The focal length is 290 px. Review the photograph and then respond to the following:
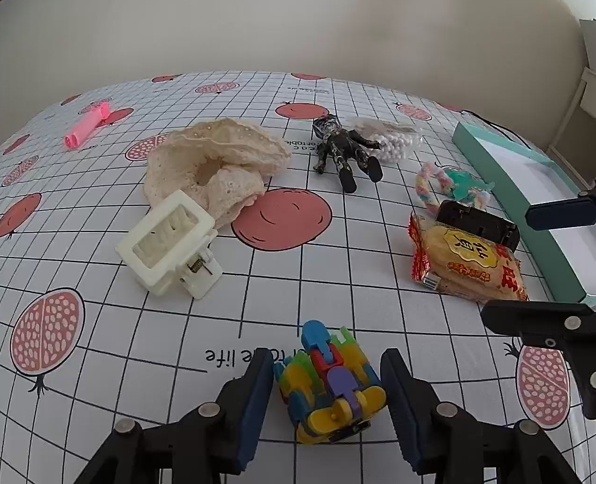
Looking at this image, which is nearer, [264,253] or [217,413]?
[217,413]

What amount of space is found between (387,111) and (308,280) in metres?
0.347

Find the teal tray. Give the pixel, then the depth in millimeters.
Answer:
(514, 190), 231 millimeters

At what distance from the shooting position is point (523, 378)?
12.2 centimetres

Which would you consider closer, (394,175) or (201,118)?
(394,175)

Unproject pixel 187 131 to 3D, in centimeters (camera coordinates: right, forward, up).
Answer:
(-8.0, 18.7, 8.2)

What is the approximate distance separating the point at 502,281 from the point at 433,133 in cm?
28.8

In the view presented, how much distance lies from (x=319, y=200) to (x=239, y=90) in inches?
12.09

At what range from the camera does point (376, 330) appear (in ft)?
0.472

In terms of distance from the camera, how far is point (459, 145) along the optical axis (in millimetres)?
337

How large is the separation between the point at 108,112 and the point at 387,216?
0.431 meters

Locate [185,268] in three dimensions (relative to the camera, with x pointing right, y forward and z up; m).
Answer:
(-0.056, 0.136, -0.012)

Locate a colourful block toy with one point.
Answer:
[331, 380]

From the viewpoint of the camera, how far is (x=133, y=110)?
1.180 feet

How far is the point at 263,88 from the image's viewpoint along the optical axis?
420 millimetres

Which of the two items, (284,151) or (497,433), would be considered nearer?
(497,433)

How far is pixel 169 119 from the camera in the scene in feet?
1.065

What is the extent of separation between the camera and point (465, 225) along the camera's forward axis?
181 mm

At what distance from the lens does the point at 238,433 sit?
6.5 centimetres
